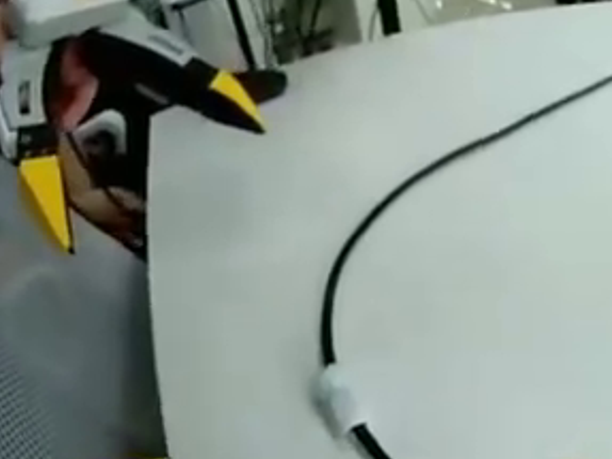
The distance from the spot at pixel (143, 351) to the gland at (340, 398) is 6.2 inches.
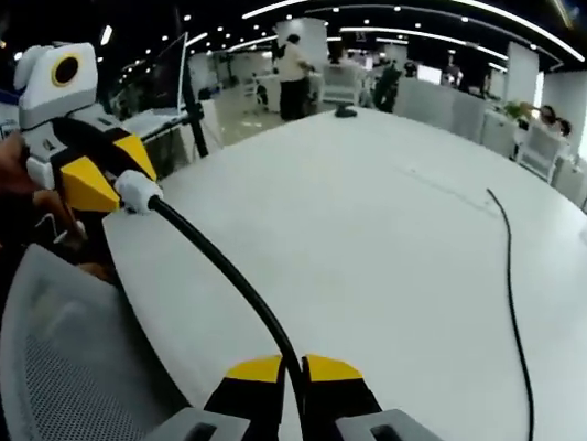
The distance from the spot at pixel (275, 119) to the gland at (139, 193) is 157.9 inches.
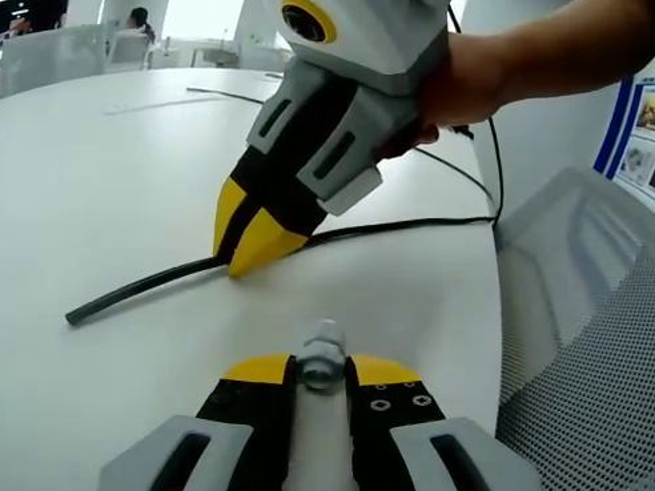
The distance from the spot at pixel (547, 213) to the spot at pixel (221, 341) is 15.7 inches.
